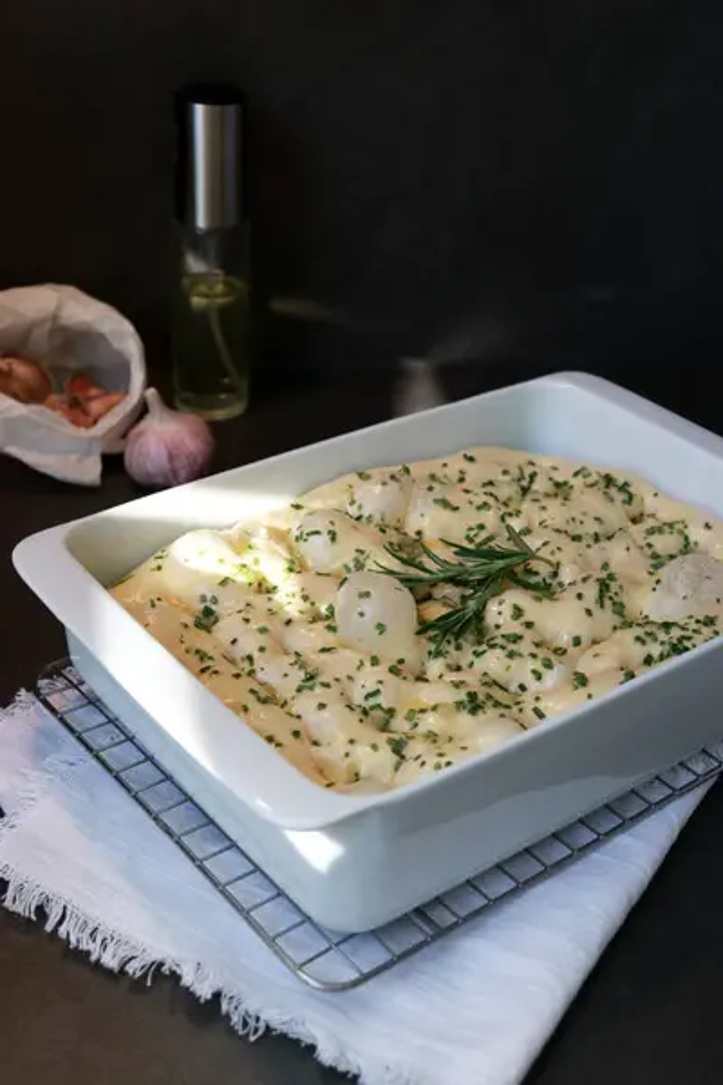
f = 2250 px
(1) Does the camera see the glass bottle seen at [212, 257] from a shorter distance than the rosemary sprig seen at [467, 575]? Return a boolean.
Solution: False
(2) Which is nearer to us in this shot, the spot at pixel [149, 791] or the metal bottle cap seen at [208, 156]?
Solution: The spot at pixel [149, 791].
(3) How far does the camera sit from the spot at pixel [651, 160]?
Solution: 4 feet.
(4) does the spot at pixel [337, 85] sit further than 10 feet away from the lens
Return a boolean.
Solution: False
